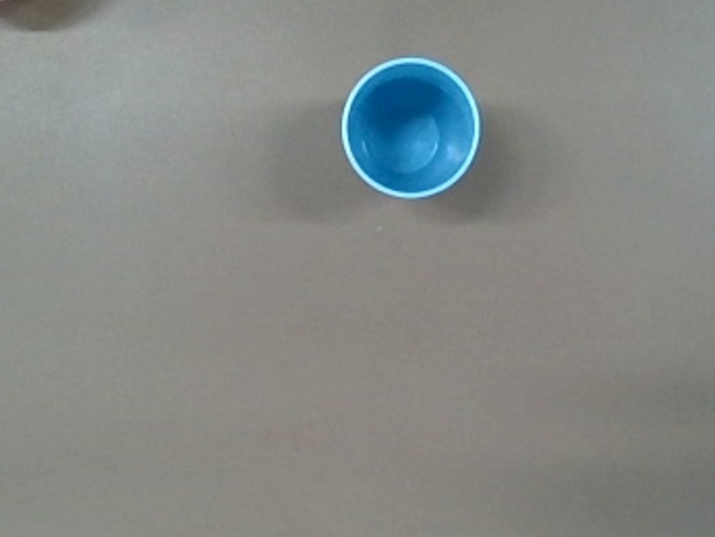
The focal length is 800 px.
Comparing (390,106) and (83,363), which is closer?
(390,106)

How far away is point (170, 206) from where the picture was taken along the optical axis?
0.577m

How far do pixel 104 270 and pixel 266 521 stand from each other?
22.1 centimetres

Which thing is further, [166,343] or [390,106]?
[166,343]

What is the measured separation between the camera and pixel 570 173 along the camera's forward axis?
561mm

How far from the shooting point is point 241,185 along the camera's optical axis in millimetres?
573

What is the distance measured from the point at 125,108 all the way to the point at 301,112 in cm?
12.4

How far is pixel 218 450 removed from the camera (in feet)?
1.950

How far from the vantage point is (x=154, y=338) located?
0.587m

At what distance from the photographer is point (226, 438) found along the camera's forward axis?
593 millimetres

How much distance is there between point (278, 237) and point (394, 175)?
9.5cm

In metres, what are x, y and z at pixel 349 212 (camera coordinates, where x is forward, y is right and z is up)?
(0.571, -0.005, 0.039)

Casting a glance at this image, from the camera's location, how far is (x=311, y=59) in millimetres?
561

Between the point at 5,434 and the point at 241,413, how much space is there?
17.9cm

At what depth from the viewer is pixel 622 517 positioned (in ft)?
1.921

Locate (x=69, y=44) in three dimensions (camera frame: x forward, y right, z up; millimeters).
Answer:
(568, -200, 155)

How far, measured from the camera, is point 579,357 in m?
0.574

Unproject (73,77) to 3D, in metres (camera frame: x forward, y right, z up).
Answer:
(0.570, -0.198, 0.133)

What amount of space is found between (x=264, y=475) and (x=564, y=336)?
24.4 centimetres

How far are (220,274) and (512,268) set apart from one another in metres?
0.209
